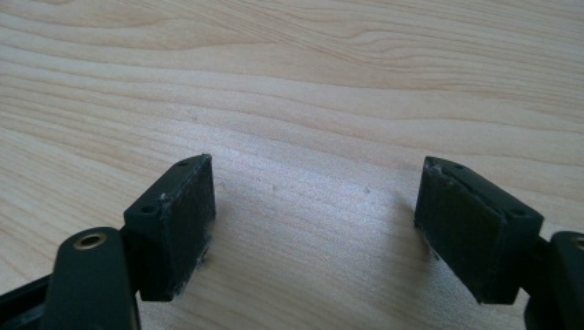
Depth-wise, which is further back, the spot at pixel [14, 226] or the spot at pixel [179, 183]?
spot at pixel [14, 226]
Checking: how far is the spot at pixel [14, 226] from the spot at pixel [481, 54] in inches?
8.0
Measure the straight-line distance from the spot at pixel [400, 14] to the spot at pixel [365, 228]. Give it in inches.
4.7
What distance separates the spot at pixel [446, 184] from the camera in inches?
3.0
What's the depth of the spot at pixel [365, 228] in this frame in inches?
4.0
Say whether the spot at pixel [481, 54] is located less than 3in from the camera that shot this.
No.
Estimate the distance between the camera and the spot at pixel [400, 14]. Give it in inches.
6.1
